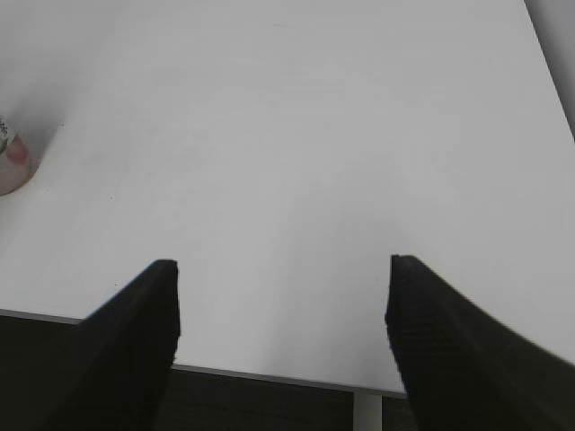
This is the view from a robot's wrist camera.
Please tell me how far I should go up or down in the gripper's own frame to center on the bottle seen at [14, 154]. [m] Down: 0.051 metres.
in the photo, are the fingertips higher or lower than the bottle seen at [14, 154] Lower.
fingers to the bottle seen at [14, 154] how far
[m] 0.361 metres.
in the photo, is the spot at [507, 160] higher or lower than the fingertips Higher.
